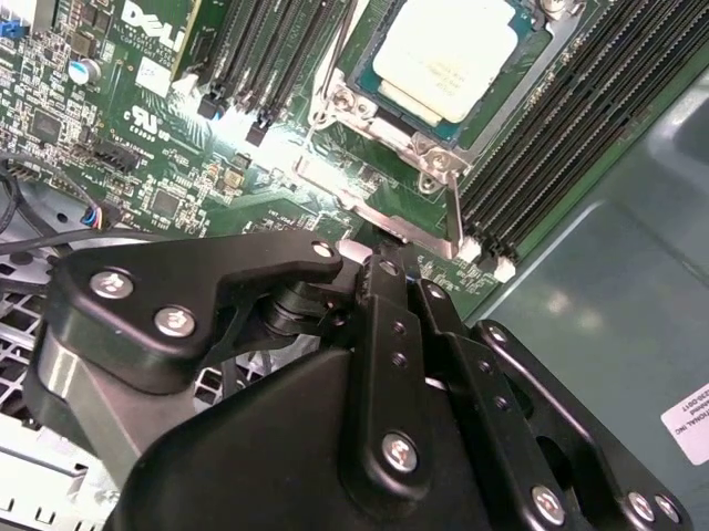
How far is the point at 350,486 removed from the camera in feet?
0.207

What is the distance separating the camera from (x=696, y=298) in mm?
134

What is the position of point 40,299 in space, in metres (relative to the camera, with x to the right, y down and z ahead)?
(-0.170, 0.020, 0.237)

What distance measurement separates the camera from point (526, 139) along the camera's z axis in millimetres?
187

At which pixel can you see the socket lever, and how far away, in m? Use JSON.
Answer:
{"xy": [454, 216], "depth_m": 0.199}

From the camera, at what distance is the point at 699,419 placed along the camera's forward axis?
11.7cm

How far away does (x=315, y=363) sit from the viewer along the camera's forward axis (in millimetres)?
85

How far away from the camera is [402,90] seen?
173 mm

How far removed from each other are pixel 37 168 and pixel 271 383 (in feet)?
0.653

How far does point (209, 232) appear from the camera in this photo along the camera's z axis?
0.724ft

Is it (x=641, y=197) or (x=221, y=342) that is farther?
(x=641, y=197)

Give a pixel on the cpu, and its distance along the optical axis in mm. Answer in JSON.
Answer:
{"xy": [449, 55], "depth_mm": 166}

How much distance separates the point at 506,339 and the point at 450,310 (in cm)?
1.8

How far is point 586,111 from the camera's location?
18.1 cm

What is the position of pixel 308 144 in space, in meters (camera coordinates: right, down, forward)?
(-0.020, -0.052, 0.195)

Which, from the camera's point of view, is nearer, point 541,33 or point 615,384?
point 615,384

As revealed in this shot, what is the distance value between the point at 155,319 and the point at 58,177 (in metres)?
0.182

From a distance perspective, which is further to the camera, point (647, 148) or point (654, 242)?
point (647, 148)

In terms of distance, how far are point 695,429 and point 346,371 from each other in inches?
4.01
